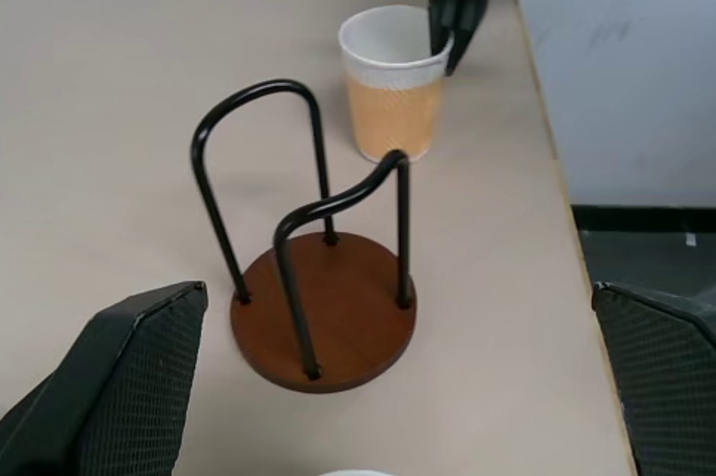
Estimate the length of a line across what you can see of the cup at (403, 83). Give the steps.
Physical size ≈ 5.7 cm
Edge pixels: (348, 83), (441, 83)
Size in pixels = 441 − 348 = 93 px
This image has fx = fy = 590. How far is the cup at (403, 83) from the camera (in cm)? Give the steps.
Distance from the camera = focal length × physical size / size in pixels = 590 × 5.7 / 93 = 36.2 cm
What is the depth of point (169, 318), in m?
0.086
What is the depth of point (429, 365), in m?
0.295
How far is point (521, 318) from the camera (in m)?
0.306
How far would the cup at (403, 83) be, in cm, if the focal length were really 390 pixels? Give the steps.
Distance from the camera = focal length × physical size / size in pixels = 390 × 5.7 / 93 = 23.9 cm
